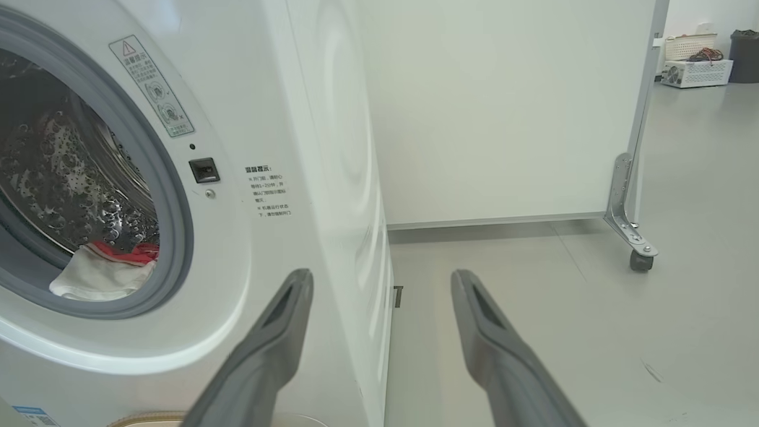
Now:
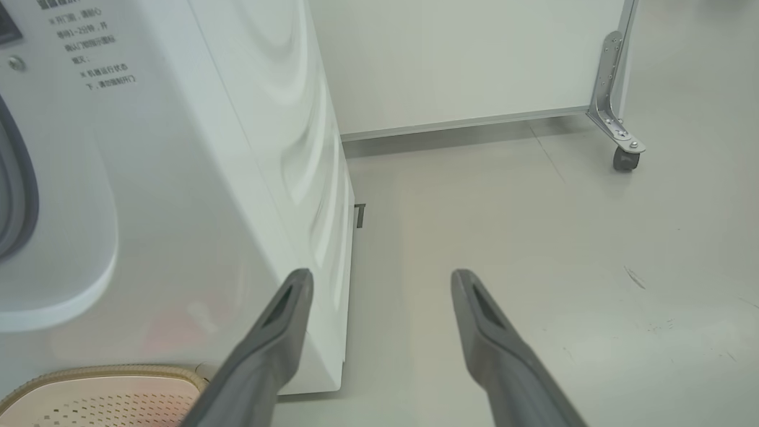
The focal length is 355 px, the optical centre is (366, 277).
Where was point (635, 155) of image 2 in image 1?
[649, 258]
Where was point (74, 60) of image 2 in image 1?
[256, 200]
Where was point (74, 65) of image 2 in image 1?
[255, 202]
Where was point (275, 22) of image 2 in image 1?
[357, 155]
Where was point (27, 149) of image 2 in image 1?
[193, 243]
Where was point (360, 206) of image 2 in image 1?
[398, 288]
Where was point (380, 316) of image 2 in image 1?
[416, 389]
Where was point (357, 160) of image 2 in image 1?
[397, 246]
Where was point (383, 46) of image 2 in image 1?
[427, 159]
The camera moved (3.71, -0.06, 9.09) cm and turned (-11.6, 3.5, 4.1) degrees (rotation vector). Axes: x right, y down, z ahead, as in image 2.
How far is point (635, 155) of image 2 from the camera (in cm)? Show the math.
Same point in image 1: (649, 258)
Lens distortion: too large to triangulate
Estimated depth ≈ 67.9 cm
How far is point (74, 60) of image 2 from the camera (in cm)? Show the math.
Same point in image 1: (256, 200)
Lens distortion: too large to triangulate
Estimated depth ≈ 17.8 cm
